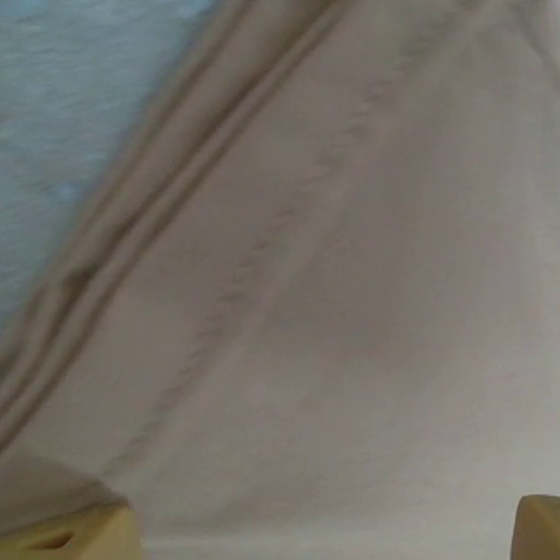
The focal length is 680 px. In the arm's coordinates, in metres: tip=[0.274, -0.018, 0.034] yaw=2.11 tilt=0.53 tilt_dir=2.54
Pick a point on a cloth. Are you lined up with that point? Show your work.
Cloth: pixel (369, 301)
Spot straight below the gripper: (262, 466)
Error right in the picture ≈ 0.020 m
Error up in the picture ≈ 0.027 m
Picture right, in the arm's axes = (cos(yaw), sin(yaw)) = (cos(2.11), sin(2.11)) = (-0.513, 0.858)
Picture up, in the arm's axes = (-sin(yaw), cos(yaw)) = (-0.858, -0.513)
Move = error right × picture right + error up × picture up = 0.020 × (-0.513, 0.858) + 0.027 × (-0.858, -0.513) = (-0.033, 0.003) m
Target = tip + move = (0.274, -0.018) + (-0.033, 0.003) = (0.241, -0.015) m
Length of the move = √((-0.033)² + 0.003²) = 0.033 m
Lined up (within 0.02 m)? 0.033 ≥ 0.02, so no
